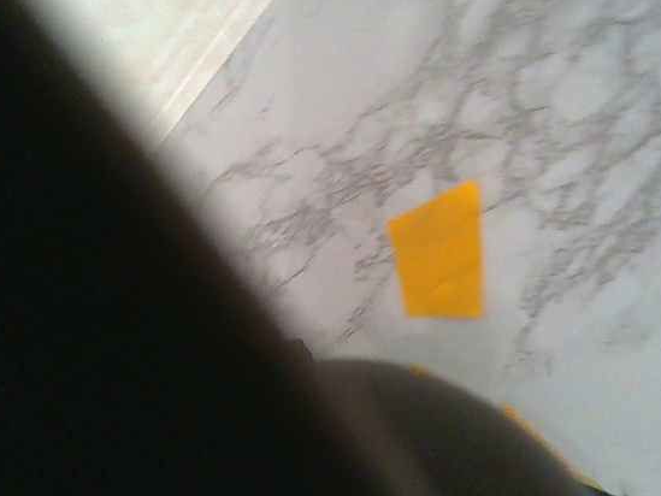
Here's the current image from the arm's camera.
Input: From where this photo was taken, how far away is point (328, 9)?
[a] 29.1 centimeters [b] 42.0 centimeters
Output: a
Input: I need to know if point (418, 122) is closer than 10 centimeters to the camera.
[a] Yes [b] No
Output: b
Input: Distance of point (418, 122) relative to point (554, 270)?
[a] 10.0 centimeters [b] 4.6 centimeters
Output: a
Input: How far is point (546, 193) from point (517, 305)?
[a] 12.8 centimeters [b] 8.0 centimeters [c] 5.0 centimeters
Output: c
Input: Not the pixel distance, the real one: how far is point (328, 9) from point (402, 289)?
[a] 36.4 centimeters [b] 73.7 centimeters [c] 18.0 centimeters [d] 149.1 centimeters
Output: c
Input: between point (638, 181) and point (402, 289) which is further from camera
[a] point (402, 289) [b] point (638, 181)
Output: a
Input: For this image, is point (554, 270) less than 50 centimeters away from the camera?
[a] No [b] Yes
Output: b
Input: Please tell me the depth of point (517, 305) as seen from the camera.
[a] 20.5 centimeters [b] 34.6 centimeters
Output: a
